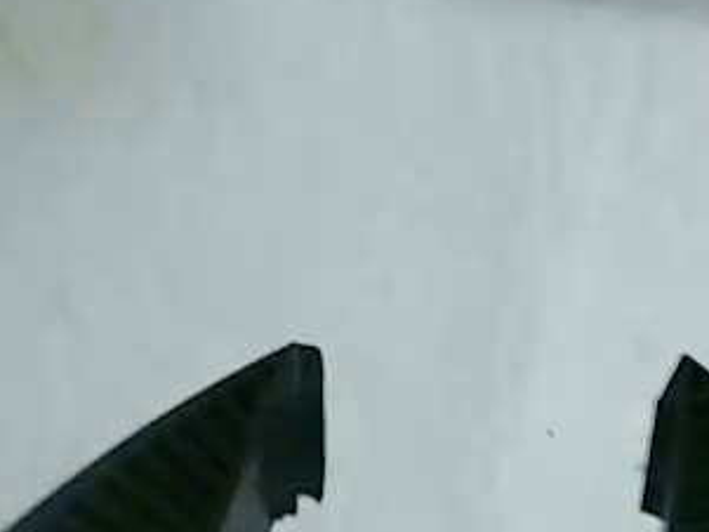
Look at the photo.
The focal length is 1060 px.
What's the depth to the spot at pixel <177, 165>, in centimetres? 23.3
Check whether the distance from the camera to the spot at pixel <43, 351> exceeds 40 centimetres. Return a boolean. false
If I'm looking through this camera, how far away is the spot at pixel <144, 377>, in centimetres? 23.5
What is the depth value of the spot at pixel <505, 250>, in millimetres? 241
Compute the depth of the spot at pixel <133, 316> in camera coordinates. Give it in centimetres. 23.4
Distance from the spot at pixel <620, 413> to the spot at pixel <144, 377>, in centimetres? 10.9
